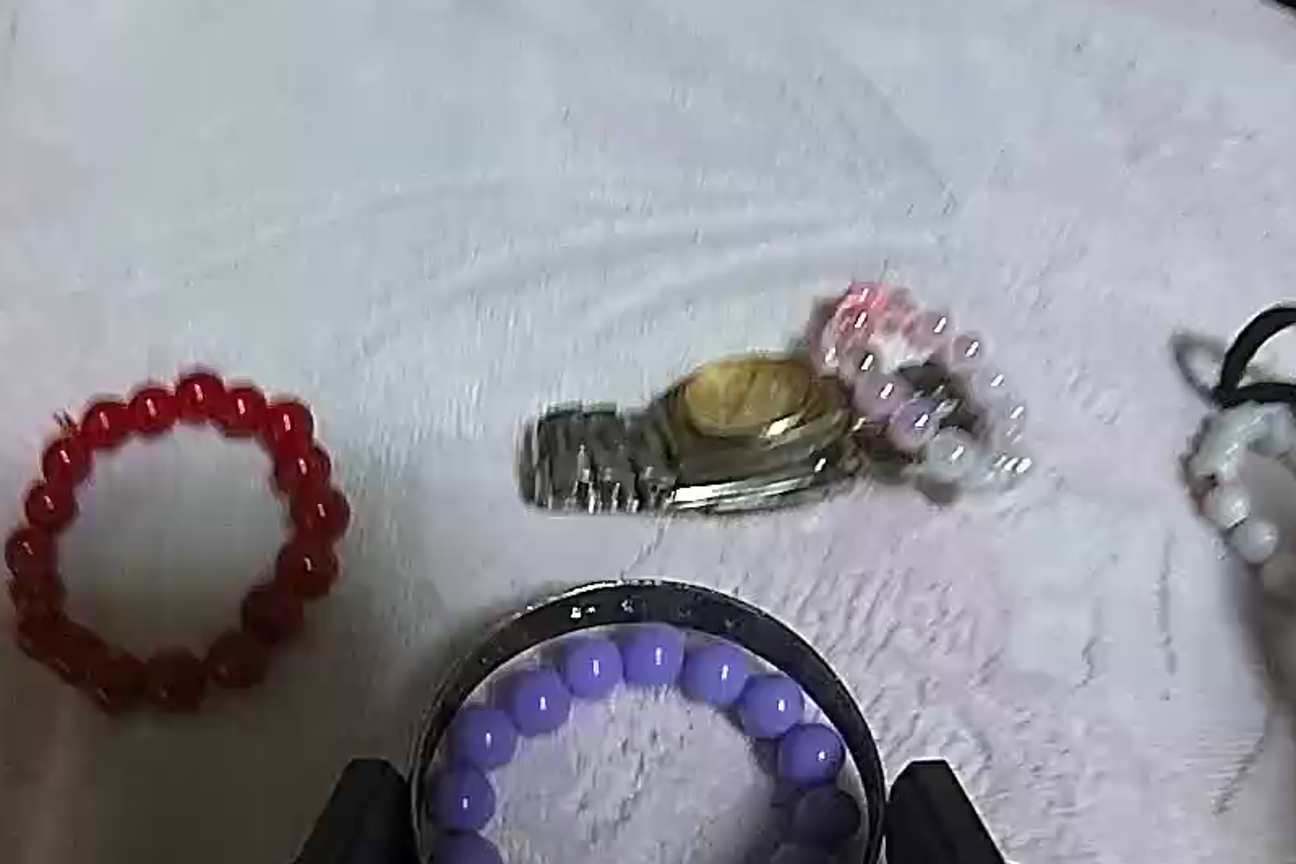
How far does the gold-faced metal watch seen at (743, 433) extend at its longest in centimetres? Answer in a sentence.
It's about 5.5 centimetres long.
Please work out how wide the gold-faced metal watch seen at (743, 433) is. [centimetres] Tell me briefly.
Roughly 2.2 centimetres.
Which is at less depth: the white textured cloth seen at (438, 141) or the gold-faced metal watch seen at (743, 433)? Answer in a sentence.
It's the gold-faced metal watch.
